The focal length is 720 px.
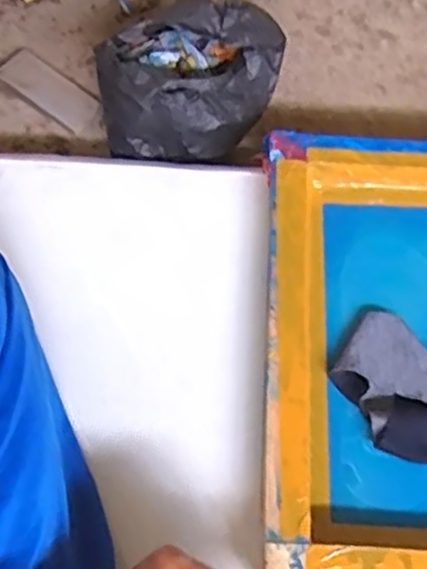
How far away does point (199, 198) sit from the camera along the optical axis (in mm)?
727

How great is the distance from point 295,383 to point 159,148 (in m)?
0.314

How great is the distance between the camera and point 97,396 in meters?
0.655

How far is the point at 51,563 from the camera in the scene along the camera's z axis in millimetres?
513

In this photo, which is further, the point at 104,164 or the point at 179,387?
the point at 104,164

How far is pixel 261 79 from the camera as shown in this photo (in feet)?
2.589

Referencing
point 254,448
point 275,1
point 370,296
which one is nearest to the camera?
point 254,448

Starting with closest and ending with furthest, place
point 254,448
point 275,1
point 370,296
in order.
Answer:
point 254,448
point 370,296
point 275,1

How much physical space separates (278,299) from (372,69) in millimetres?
395

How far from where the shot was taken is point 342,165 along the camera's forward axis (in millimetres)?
718

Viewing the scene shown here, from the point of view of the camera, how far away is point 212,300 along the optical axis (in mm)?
679

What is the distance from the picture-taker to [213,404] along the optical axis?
0.633 m

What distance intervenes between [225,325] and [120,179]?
0.199m

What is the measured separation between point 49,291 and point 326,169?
301mm

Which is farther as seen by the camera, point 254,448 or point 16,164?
point 16,164

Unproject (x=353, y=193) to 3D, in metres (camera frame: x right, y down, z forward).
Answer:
(0.144, -0.094, 0.736)

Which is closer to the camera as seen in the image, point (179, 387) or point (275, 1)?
point (179, 387)

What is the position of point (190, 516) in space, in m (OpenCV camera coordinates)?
(-0.019, 0.188, 0.607)

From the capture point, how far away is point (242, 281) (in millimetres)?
678

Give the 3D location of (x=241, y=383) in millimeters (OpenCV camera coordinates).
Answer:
(24, 84, 634)

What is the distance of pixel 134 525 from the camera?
24.14 inches

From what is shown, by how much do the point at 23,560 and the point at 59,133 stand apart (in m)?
0.498

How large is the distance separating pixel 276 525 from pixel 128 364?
19.3cm
